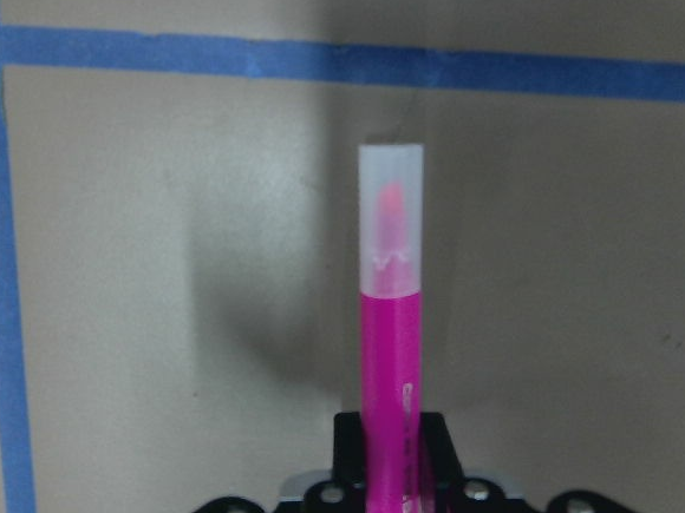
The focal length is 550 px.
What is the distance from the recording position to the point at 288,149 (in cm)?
16.1

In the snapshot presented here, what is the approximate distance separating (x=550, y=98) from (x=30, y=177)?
15.5cm

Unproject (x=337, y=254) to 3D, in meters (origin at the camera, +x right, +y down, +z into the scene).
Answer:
(-0.002, -0.001, 0.168)

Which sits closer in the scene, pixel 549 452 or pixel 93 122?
pixel 93 122

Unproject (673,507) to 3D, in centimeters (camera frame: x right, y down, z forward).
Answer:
(11.3, 8.6, 18.6)

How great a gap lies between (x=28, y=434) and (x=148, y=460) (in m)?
0.041

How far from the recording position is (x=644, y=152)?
15.9cm

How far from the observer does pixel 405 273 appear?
143 mm

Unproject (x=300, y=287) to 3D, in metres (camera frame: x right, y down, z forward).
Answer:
(-0.013, 0.010, 0.171)

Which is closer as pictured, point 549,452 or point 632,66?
point 632,66

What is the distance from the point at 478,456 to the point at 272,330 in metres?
0.081

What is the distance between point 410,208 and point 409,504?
0.259 feet

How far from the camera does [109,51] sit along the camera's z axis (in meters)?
0.156

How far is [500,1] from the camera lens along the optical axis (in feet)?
0.491

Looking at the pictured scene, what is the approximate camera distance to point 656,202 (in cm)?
16.2

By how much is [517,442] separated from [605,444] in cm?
2.9

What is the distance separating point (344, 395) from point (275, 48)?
0.109m

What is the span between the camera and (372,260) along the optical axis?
0.469 feet

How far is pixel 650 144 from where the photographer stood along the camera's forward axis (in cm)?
15.8

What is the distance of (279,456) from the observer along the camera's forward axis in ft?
0.604

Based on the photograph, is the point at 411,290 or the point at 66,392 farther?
the point at 66,392
